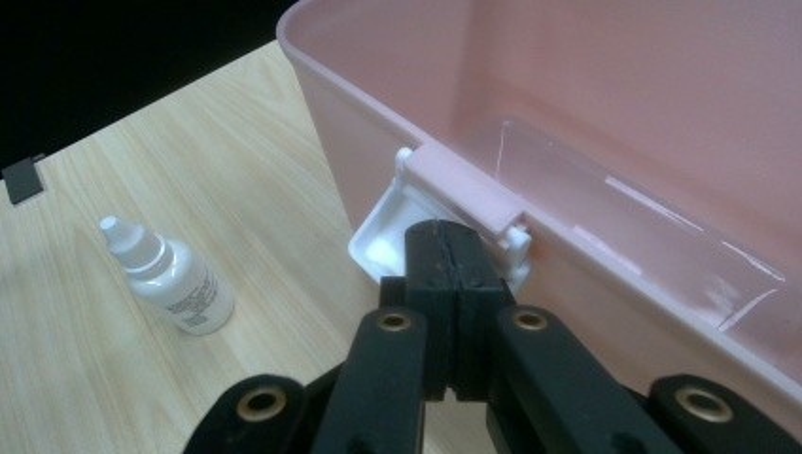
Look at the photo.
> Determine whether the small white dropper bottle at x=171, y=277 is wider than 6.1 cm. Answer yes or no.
no
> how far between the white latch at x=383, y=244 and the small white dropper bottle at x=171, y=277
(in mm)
129 mm
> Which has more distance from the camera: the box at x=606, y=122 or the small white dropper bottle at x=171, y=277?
the box
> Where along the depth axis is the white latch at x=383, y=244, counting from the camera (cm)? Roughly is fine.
11 cm
